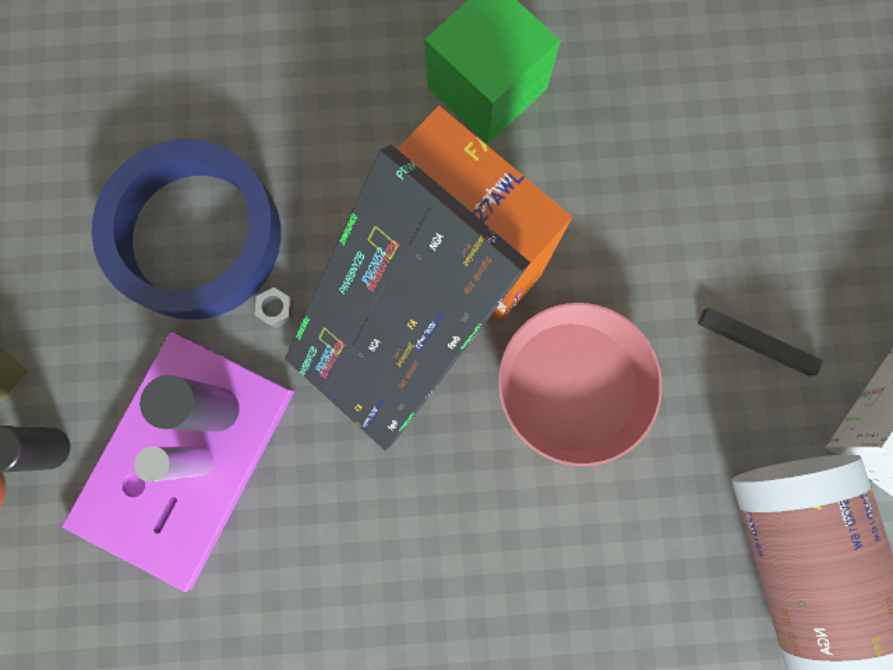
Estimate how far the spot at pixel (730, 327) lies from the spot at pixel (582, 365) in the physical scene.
approx. 8.7 centimeters

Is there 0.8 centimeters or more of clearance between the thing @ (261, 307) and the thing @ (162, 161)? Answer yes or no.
no

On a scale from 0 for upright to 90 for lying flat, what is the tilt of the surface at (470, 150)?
approx. 90°

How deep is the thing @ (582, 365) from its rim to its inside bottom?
approx. 2.2 centimeters

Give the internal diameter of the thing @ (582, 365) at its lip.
approx. 8.4 centimeters

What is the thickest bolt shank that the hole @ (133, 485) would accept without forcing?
approx. 1.3 centimeters

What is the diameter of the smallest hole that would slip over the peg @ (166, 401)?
approx. 2.5 centimeters

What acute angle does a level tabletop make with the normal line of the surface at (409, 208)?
approx. 39°

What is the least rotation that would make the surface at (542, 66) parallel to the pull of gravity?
approx. 1°

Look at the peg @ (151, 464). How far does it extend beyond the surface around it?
approx. 6.1 centimeters

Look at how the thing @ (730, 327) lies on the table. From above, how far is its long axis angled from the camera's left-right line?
approx. 26°

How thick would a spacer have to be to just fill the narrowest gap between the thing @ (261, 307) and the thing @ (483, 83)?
approx. 14.9 centimeters

